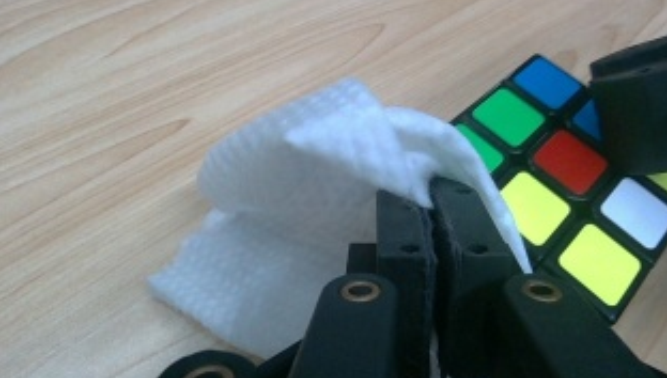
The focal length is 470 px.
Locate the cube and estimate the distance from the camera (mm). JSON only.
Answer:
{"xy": [569, 193], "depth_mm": 103}

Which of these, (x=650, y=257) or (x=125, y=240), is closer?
(x=650, y=257)

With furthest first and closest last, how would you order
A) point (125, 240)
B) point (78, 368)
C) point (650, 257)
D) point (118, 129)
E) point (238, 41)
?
point (238, 41), point (118, 129), point (125, 240), point (78, 368), point (650, 257)

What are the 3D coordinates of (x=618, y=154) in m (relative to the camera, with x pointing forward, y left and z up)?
(0.101, -0.066, 0.008)

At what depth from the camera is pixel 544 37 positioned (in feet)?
0.711

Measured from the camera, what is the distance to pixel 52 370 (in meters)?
0.132

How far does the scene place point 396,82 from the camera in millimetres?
196

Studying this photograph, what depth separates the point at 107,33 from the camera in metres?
0.203

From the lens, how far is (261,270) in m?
0.116

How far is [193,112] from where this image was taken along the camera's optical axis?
182mm

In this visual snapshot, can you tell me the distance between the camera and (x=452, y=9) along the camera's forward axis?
22.4 centimetres

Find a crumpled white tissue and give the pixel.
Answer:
[291,171]

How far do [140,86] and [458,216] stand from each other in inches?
5.98

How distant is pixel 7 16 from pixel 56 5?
0.060 ft

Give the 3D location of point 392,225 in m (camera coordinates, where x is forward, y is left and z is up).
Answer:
(0.076, -0.010, -0.006)

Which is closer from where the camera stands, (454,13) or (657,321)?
(657,321)

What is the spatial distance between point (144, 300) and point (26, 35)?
0.421ft

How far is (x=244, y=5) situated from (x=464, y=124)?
14.4 cm

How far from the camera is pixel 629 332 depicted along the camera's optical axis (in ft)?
0.463
